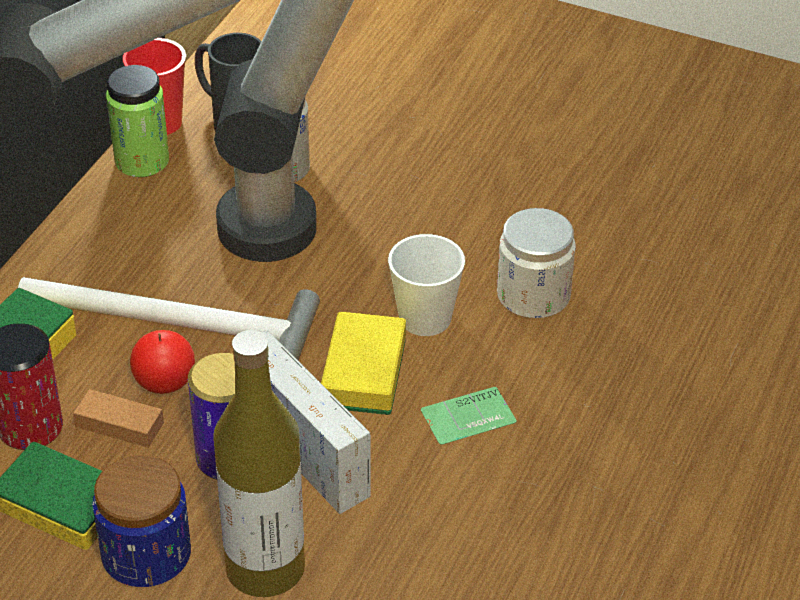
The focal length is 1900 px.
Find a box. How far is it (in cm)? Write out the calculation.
Pixel: (118, 418)
Opposite edges: (77, 406), (159, 429)
Size in pixels = √((159 − 77)² + (429 − 406)²) = 85 px
True size ≈ 8.7 cm
Distance from the camera = focal length × true size / size in pixels = 1900 × 8.7 / 85 = 194.5 cm
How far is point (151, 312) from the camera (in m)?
2.03
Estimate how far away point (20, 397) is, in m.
1.85
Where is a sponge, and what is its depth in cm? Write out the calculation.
Pixel: (51, 494)
Opposite edges: (39, 528), (71, 457)
Size in pixels = √((71 − 39)² + (528 − 457)²) = 78 px
True size ≈ 7.8 cm
Distance from the camera = focal length × true size / size in pixels = 1900 × 7.8 / 78 = 190.0 cm
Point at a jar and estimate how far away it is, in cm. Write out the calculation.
Pixel: (137, 121)
Opposite edges: (131, 65), (143, 176)
Size in pixels = √((143 − 131)² + (176 − 65)²) = 112 px
True size ≈ 13.1 cm
Distance from the camera = focal length × true size / size in pixels = 1900 × 13.1 / 112 = 222.2 cm
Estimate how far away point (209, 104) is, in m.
2.32
